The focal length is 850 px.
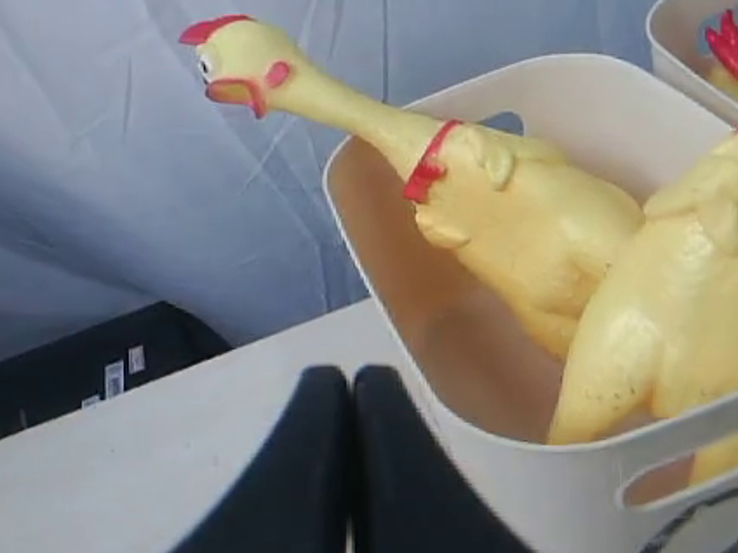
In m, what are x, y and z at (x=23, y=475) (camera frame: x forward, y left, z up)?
(0.543, 0.214, -0.123)

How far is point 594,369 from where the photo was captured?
34.2cm

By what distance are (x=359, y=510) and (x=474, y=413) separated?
404mm

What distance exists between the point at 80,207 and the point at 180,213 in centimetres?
8.0

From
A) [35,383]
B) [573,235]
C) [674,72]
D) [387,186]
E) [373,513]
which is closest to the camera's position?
[373,513]

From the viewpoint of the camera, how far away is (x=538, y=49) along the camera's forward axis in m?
0.666

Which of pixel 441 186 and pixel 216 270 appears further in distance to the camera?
pixel 216 270

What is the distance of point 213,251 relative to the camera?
28.82 inches

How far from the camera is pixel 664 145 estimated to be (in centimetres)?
44.7

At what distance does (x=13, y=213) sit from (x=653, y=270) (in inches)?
21.79

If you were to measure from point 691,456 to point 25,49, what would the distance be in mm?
486

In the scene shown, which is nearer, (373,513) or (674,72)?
(373,513)

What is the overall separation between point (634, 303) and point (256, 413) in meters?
0.271

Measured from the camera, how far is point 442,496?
0.280 ft

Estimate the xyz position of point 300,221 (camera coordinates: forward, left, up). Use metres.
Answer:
(0.727, 0.059, 0.047)

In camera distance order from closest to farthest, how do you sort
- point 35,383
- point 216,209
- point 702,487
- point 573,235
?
point 702,487 < point 573,235 < point 216,209 < point 35,383

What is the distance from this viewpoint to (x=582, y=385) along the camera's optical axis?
0.346 meters

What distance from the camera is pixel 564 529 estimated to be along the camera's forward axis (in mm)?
334

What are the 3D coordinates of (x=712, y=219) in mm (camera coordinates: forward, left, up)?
(310, -122, 21)

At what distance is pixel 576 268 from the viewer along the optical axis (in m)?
0.413

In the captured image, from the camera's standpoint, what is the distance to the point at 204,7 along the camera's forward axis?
580 millimetres

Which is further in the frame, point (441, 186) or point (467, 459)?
point (441, 186)
